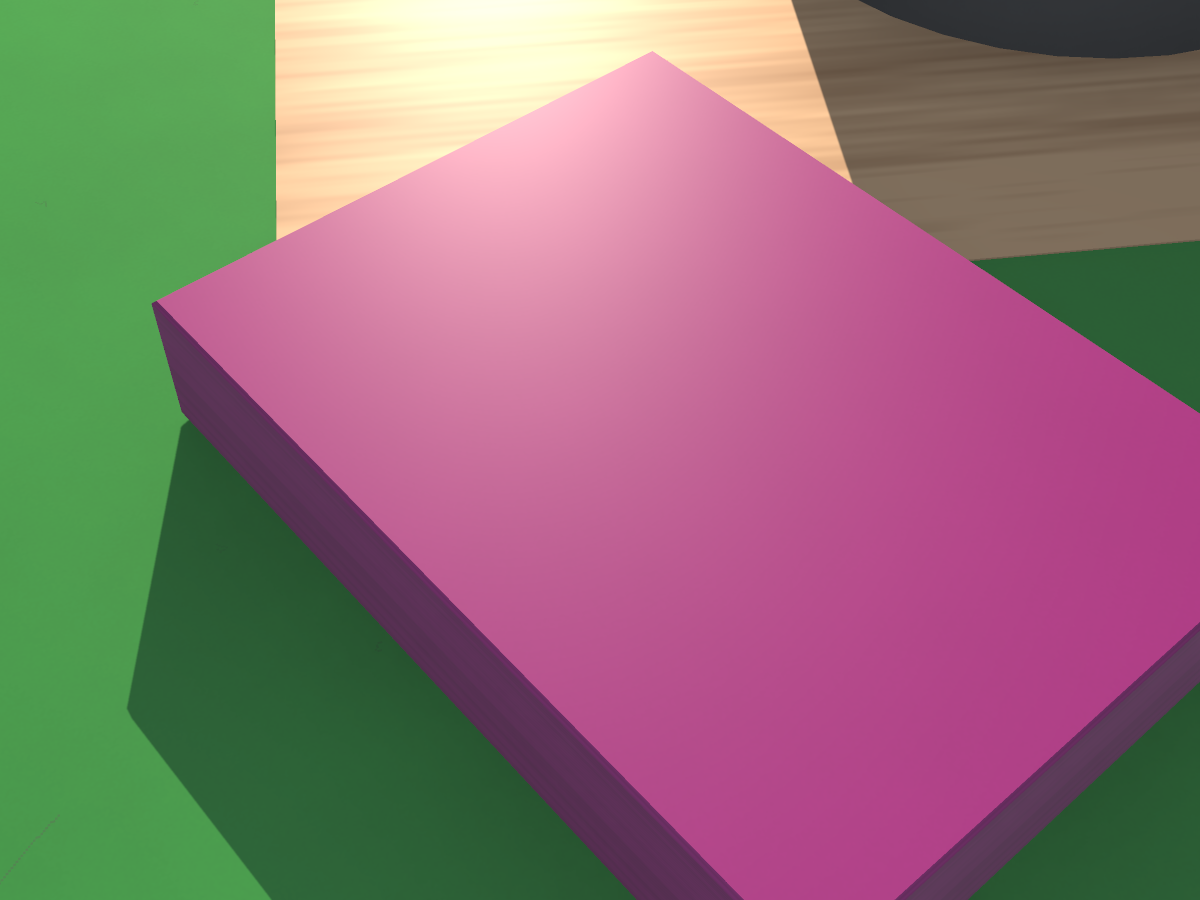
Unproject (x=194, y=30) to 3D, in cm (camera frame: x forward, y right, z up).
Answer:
(39.6, -10.3, 10.7)

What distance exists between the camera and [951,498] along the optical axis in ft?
0.837

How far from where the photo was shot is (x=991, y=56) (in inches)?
15.40

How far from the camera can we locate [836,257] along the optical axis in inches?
11.58

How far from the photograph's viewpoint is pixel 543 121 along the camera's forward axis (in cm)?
32.1

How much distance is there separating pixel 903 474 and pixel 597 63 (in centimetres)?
17.1

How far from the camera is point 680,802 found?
0.218 m

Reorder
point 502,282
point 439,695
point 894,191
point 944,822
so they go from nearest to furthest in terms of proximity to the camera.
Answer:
point 944,822 → point 439,695 → point 502,282 → point 894,191

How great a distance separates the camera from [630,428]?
265 millimetres

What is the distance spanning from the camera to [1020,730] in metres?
0.226

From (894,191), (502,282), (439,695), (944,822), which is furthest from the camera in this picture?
(894,191)

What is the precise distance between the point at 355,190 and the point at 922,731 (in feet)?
0.629

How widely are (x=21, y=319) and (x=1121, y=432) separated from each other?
0.220 metres

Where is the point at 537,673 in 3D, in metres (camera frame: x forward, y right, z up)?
(0.232, -0.009, -0.033)

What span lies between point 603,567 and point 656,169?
0.328 ft

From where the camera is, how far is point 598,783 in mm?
228

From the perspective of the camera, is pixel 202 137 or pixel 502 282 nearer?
pixel 502 282

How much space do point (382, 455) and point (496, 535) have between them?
0.085 ft

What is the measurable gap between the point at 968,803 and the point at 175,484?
0.159 metres

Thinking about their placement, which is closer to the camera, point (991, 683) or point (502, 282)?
point (991, 683)

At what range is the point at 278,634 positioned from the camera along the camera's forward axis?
0.898 ft

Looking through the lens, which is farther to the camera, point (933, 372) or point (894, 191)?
point (894, 191)

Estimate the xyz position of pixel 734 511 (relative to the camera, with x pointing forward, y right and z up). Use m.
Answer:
(0.253, 0.022, -0.010)
